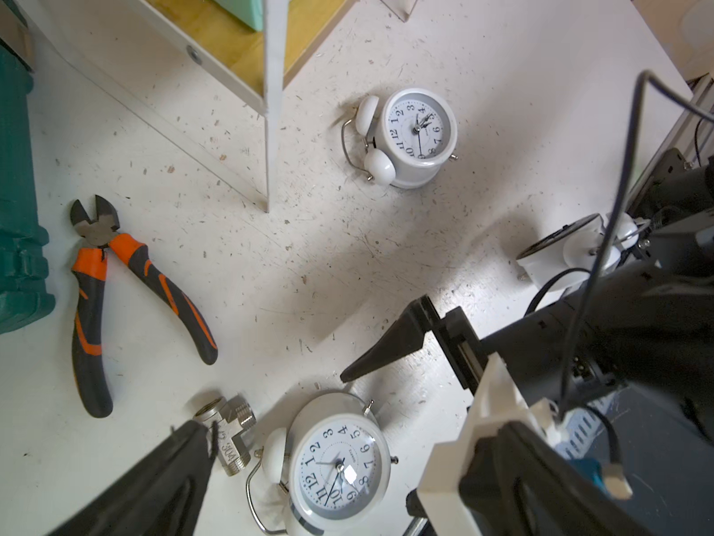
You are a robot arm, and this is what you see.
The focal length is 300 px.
Q: How far into the scene is the spot at (606, 193), counting from the camera?
A: 424 millimeters.
Q: Let me know the depth of the pliers at (165, 289).
A: 234 millimeters.
Q: Under 80 millimeters from the camera, the spot at (465, 370)?
A: No.
Q: The spot at (574, 501) or the spot at (332, 251): which one is nearer the camera?
A: The spot at (574, 501).
Q: Please report the distance between the lens and the spot at (247, 227).
A: 276 millimeters.
Q: Taking the spot at (561, 381) as the closer one, how much farther is the spot at (51, 480)?
A: 55 millimeters.
Q: For the log: distance between the spot at (574, 501) and the pliers at (165, 289)?
A: 263 millimeters.
